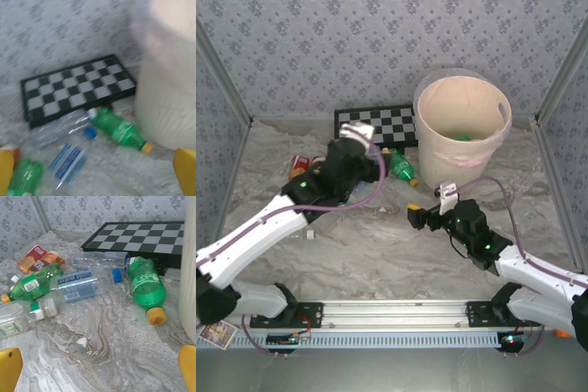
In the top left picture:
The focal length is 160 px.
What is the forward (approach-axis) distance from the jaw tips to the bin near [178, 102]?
About 17.3 cm.

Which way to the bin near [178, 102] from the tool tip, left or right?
Right.

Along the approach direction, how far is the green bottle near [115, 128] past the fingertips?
About 25.2 cm.

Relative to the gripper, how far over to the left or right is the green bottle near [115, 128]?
5.6 cm to the right.

